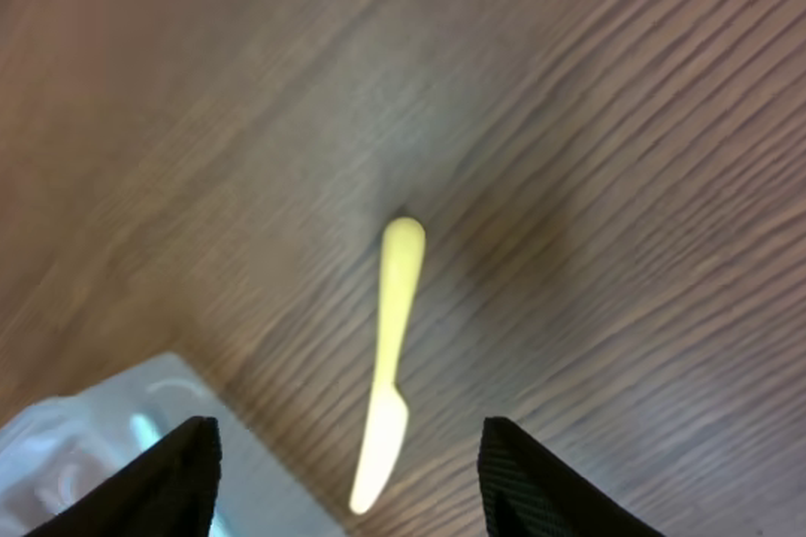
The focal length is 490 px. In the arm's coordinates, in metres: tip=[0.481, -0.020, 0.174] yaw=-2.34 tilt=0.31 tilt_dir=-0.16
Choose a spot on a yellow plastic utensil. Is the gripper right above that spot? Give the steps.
Yellow plastic utensil: at (402, 245)
Going straight down, the gripper lands at: (400, 276)
Error right in the picture ~ 0.000 m
Error up in the picture ~ 0.017 m
Picture right, in the arm's axes = (cos(yaw), sin(yaw)) = (cos(-2.34), sin(-2.34)) = (-0.696, -0.718)
Picture up, in the arm's axes = (-sin(yaw), cos(yaw)) = (0.718, -0.696)
Move = error right * picture right + error up * picture up = 0.000 * (-0.696, -0.718) + 0.017 * (0.718, -0.696) = (0.012, -0.012) m
Target = tip + move = (0.481, -0.020) + (0.012, -0.012) = (0.493, -0.032) m
Distance to move = sqrt(0.012**2 + (-0.012)**2) = 0.017 m
Lined up (within 0.02 m)? 0.017 < 0.02, so yes
